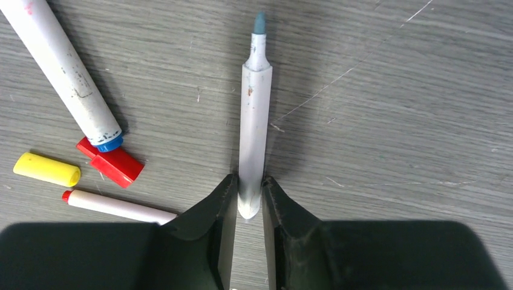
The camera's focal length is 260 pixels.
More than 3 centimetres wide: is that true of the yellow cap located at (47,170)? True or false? False
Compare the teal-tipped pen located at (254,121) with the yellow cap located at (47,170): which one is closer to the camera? Depth-wise, of the teal-tipped pen located at (254,121) and the yellow cap located at (47,170), the nearer is the teal-tipped pen.
